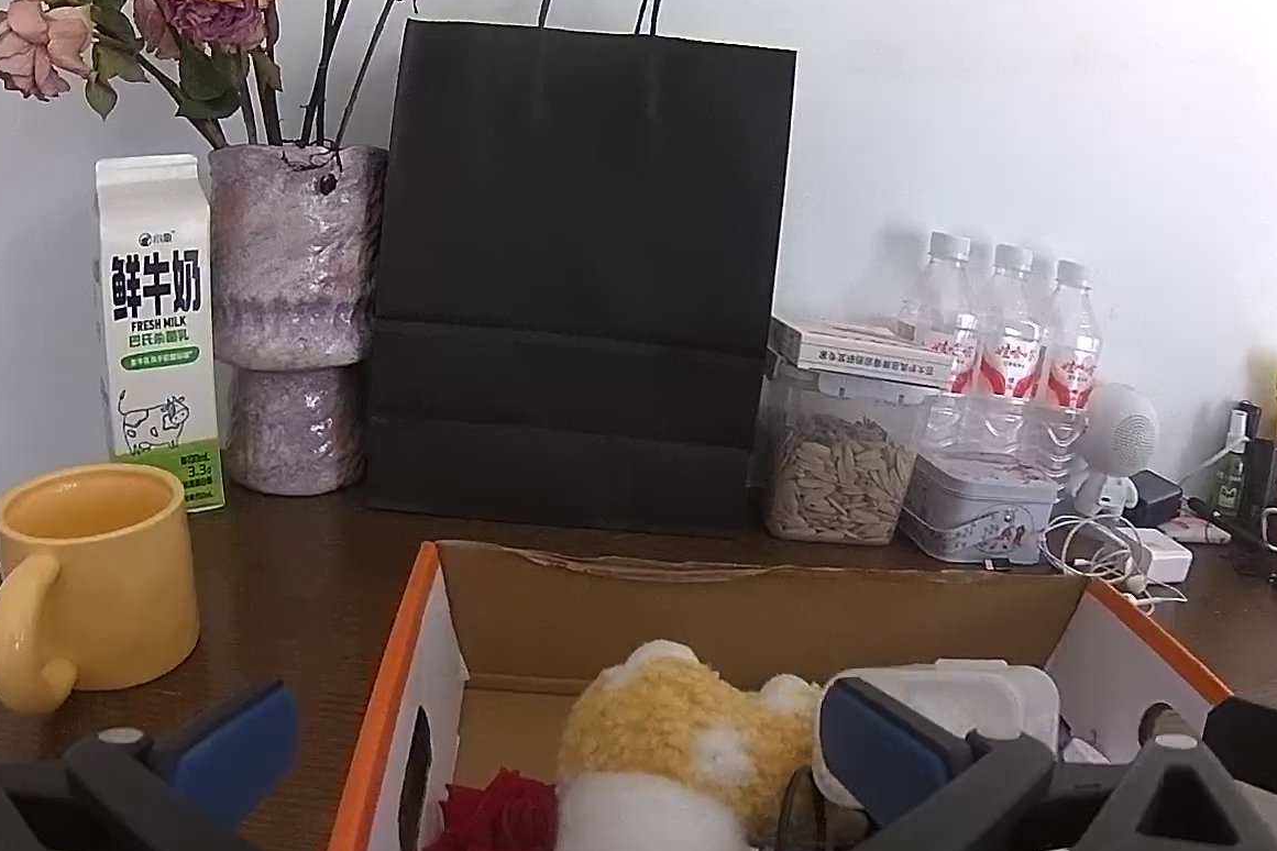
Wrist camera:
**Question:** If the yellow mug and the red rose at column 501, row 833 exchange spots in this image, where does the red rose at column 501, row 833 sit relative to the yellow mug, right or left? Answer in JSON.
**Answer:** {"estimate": "left"}

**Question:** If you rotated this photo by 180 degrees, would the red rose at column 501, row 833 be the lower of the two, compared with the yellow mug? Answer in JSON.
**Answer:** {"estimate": "no"}

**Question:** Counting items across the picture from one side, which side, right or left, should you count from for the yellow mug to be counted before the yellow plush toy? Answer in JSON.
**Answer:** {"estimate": "left"}

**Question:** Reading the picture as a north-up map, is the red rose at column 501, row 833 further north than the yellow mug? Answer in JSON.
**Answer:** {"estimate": "no"}

